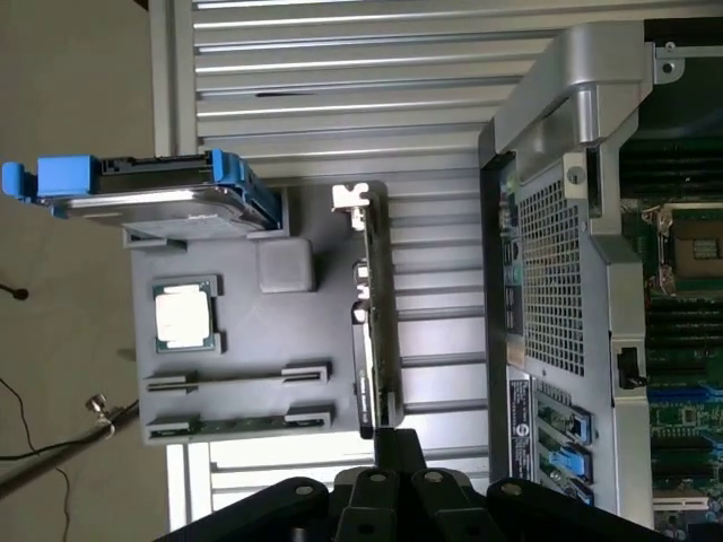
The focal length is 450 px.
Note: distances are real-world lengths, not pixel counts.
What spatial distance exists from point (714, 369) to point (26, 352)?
1.490 meters

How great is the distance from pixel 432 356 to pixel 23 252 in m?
1.324

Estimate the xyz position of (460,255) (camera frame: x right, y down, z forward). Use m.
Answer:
(0.085, -0.017, 0.380)

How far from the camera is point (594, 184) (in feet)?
0.748

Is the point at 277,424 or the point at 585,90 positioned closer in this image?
the point at 585,90

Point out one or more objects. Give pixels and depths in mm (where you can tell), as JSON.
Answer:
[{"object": "grey tray", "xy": [227, 339], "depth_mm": 368}, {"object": "upright expansion card", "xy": [377, 326]}, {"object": "ram", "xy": [236, 426], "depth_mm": 354}, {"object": "computer case", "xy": [566, 250], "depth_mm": 251}]

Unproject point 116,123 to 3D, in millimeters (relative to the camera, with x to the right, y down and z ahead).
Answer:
(-696, -436, 1258)

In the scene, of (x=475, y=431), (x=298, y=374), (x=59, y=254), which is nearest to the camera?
(x=298, y=374)

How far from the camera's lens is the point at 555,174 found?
0.858ft

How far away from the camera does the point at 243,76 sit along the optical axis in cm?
38.8

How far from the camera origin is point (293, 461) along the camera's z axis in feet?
1.223

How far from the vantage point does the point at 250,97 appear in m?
0.388

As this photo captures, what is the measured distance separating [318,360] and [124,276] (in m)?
1.061

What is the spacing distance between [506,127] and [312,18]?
20.9 centimetres

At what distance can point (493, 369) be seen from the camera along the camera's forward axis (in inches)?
14.21

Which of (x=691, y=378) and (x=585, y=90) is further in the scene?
(x=691, y=378)

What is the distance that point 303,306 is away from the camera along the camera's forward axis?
14.54 inches

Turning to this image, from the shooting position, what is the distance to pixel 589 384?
22.8 centimetres
